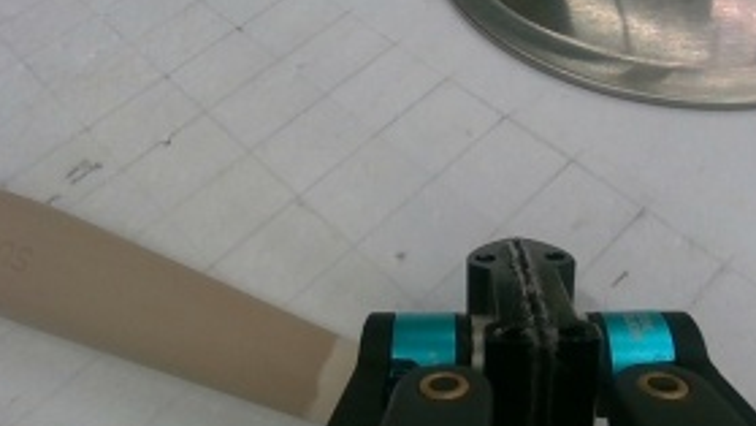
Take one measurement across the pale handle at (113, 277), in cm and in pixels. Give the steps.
Physical span ≈ 2.1 cm
Edges: (90, 346), (127, 241)
Apparent span = √((127 - 90)² + (346 - 241)²) = 111 px
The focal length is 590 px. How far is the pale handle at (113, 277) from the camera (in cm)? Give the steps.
Depth = focal length × physical span / apparent span = 590 × 2.1 / 111 = 11.2 cm
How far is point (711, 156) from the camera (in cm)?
12.9
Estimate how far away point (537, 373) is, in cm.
7.2
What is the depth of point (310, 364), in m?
0.105
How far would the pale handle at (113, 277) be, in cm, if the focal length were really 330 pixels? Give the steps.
Depth = focal length × physical span / apparent span = 330 × 2.1 / 111 = 6.2 cm
